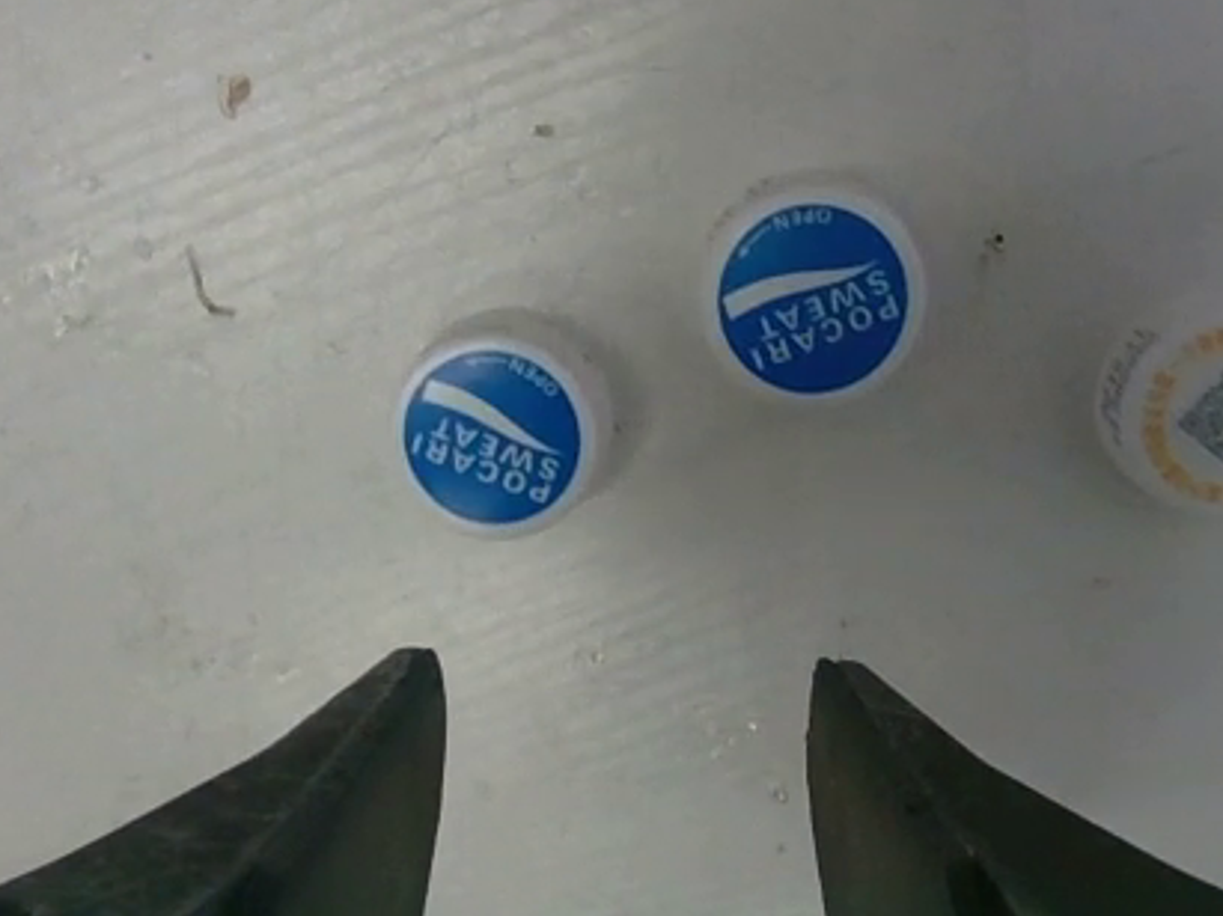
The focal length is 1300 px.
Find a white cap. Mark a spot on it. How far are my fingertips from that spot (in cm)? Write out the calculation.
Where the fingertips would meet: at (621, 679), depth: about 14.9 cm
White cap: at (1212, 388), depth: about 17.1 cm
Ahead = object depth - fingertip depth = 17.1 - 14.9 = 2.2 cm
Right of the fingertips: about 7.8 cm
Down from the fingertips: about -3.6 cm
Total distance = sqrt(ahead^2 + right^2 + down^2) = sqrt(2.2^2 + 7.8^2 + (-3.6)^2) = 8.9 cm
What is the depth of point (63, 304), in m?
0.19
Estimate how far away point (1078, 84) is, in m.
0.17
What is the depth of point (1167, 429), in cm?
17.3
